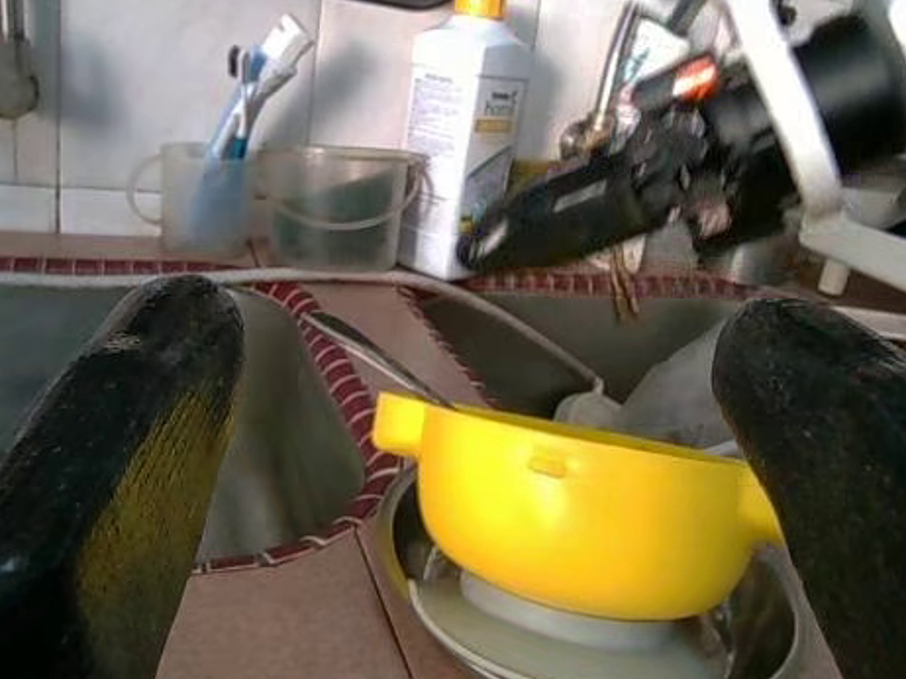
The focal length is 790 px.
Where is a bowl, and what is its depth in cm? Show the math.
Position in the image: (599, 522)
Edge pixels: (417, 487), (752, 554)
Span in the image = √((752 − 417)² + (554 − 487)²) = 342 px
True span ≈ 10.1 cm
Depth = focal length × true span ÷ span in the image = 790 × 10.1 ÷ 342 = 23.3 cm
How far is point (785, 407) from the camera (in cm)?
8.8
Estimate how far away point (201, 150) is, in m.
0.616
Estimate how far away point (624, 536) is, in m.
0.213
